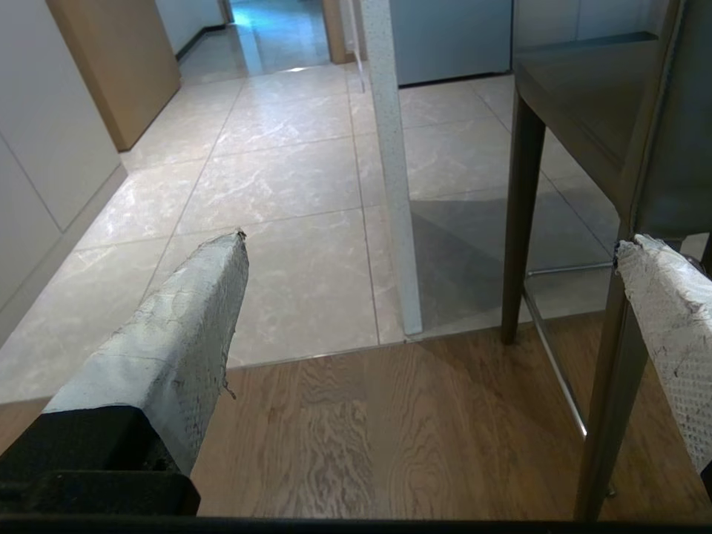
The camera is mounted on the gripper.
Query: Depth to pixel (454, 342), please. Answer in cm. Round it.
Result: 101 cm.
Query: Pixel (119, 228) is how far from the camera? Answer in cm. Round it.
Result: 162 cm.
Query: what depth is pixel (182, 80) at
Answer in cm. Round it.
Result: 306 cm.
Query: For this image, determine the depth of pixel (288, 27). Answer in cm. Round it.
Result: 399 cm.
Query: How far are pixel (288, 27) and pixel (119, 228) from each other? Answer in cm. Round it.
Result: 300 cm.
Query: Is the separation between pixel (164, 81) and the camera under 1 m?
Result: No.
